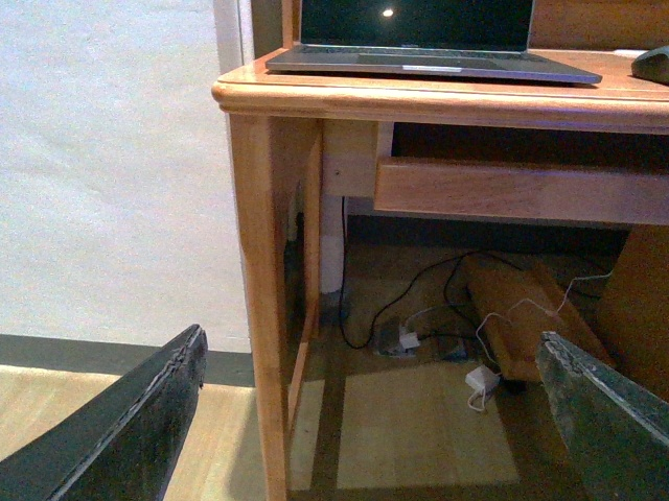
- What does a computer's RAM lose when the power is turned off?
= The data stored in it.
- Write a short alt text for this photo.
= An open laptop sits on a wooden desk with cables and a white power adapter on the floor below.
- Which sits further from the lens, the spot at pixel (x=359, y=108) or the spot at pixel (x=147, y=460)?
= spot at pixel (x=359, y=108)
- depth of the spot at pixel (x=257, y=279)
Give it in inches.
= 17.7
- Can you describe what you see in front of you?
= I see a wooden desk against a pale wall, with an open laptop on top and a dark object near the right edge. Underneath, black and white cables run across the floor near a white power adapter and a wooden board. Two dark, ridged gripper fingers reach in from the lower corners.
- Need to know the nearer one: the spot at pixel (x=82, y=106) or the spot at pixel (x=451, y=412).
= spot at pixel (x=82, y=106)
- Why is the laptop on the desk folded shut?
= It isn't; the laptop is open.
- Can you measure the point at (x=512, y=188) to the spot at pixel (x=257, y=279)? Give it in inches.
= 10.5
